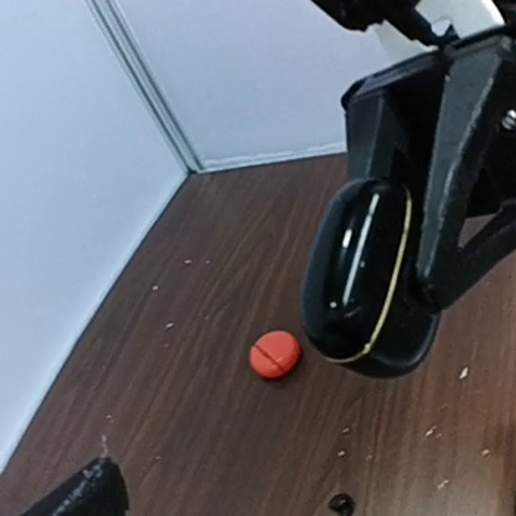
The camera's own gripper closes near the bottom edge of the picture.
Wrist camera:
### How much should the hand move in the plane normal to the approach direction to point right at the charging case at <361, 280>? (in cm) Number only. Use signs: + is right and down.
1.0, -2.6

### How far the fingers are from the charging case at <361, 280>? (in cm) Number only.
5.2

